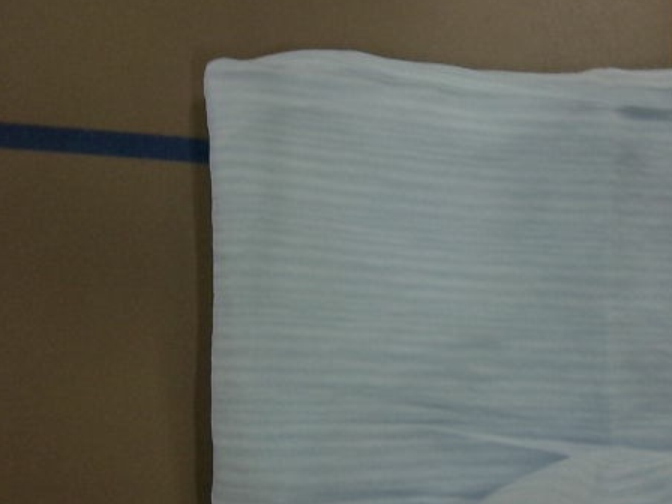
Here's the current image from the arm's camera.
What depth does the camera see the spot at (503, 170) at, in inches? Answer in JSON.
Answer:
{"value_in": 11.1}
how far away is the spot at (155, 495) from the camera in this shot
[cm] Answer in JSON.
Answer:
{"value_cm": 26.7}
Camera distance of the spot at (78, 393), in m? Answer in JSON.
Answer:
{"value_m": 0.270}
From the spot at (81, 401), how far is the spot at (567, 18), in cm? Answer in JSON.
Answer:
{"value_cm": 25.4}
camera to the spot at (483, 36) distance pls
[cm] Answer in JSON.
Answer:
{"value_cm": 29.8}
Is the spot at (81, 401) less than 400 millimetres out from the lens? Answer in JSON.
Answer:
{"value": true}
